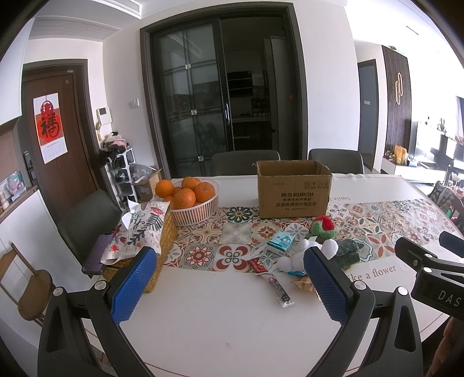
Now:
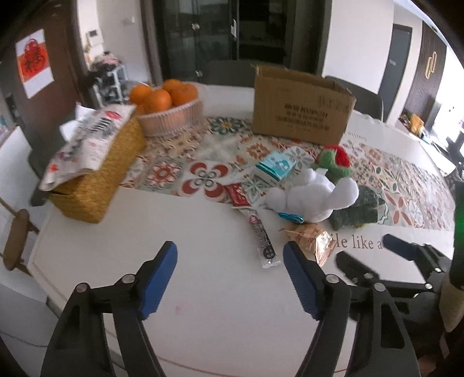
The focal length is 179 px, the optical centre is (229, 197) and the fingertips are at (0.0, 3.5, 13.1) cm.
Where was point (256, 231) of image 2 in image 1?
[274, 286]
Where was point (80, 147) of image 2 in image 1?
[141, 236]
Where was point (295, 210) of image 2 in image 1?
[298, 268]
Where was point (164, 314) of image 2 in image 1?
[219, 349]
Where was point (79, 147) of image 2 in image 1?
[141, 236]
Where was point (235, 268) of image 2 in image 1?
[264, 311]
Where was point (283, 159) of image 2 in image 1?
[285, 236]
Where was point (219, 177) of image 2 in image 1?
[242, 255]
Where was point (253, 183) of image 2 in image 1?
[267, 256]
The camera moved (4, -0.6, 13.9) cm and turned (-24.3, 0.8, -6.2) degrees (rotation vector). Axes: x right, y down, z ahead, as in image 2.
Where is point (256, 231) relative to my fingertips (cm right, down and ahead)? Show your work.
In image 1: (274, 286)
Lens distortion: too large to triangulate
Depth by eye ≈ 25.4 cm
Right of the camera = (x - centre x) · depth / focal length = (256 - 229) · 25.4 / 179 = 3.8 cm
Down from the camera = (y - centre y) · depth / focal length = (231 - 197) · 25.4 / 179 = 4.8 cm
From the fingertips = (right, down, depth) - fingertips = (3.8, 4.8, 25.4) - (0.0, 3.5, 13.1) = (3.8, 1.3, 12.3) cm
If I closed now, would that point be between the fingertips? no
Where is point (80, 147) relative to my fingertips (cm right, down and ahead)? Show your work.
In image 1: (141, 236)
Lens distortion: too large to triangulate
Depth by eye ≈ 18.6 cm
Right of the camera ≈ -22.1 cm
Down from the camera ≈ -7.3 cm
From the fingertips = (right, down, depth) - fingertips = (-22.1, -7.3, 18.6) - (0.0, 3.5, 13.1) = (-22.1, -10.8, 5.5) cm
If I closed now, would that point be between the fingertips? no
